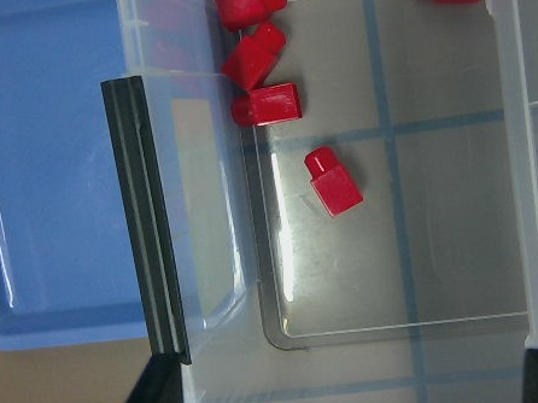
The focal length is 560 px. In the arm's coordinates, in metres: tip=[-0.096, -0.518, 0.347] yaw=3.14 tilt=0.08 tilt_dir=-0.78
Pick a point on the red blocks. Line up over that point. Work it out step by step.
Red blocks: pixel (333, 179)
Where the gripper would land: (344, 207)
Error right in the image ≈ -0.009 m
Error up in the image ≈ 0.025 m
Image right, in the arm's axes = (cos(yaw), sin(yaw)) = (cos(3.14), sin(3.14)) = (-1.000, 0.002)
Image up, in the arm's axes = (-sin(yaw), cos(yaw)) = (-0.002, -1.000)
Move = error right × image right + error up × image up = -0.009 × (-1.000, 0.002) + 0.025 × (-0.002, -1.000) = (0.009, -0.025) m
Target = tip + move = (-0.096, -0.518) + (0.009, -0.025) = (-0.087, -0.543) m
Length of the move = √(0.009² + (-0.025)²) = 0.027 m
Lined up before moving (within 0.02 m)? 0.027 ≥ 0.02, so no
